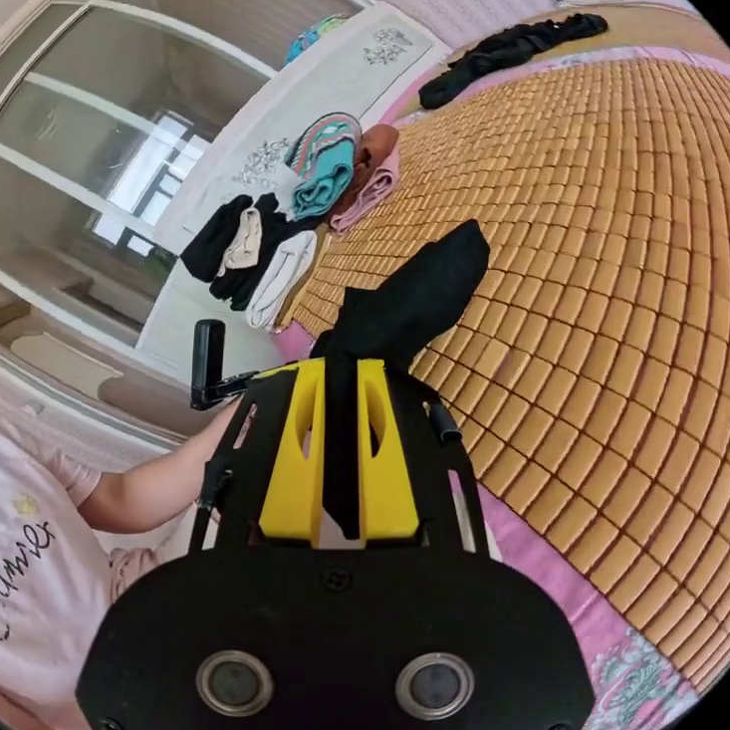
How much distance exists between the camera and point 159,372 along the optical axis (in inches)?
46.81

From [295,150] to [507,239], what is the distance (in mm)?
756

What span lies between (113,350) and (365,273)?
1356 mm

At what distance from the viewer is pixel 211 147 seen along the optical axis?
816 millimetres

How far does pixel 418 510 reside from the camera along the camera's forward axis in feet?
0.21

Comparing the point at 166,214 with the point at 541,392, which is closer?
the point at 541,392

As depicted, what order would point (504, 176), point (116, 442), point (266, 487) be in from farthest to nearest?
point (116, 442)
point (504, 176)
point (266, 487)

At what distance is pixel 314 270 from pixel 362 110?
94.3 centimetres

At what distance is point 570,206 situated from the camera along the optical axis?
0.26 metres

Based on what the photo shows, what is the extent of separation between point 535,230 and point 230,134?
1211mm

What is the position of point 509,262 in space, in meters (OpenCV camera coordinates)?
(0.174, -0.120, 0.296)

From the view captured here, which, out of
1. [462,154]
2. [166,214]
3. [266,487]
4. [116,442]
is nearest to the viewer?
[266,487]

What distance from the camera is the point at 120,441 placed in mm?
1134

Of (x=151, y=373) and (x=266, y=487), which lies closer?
(x=266, y=487)

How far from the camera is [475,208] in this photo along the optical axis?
0.38 m

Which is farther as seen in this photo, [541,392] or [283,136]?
[283,136]

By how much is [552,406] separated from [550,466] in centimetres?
5.0

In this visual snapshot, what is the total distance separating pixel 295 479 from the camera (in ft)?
0.22

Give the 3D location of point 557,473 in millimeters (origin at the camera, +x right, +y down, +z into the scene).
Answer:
(153, 85, 183)

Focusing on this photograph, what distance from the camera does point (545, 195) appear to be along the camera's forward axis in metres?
0.29

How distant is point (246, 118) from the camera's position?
0.81 m

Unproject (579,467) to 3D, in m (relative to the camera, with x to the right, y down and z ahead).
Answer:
(0.166, 0.078, 0.172)

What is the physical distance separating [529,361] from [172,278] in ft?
4.62
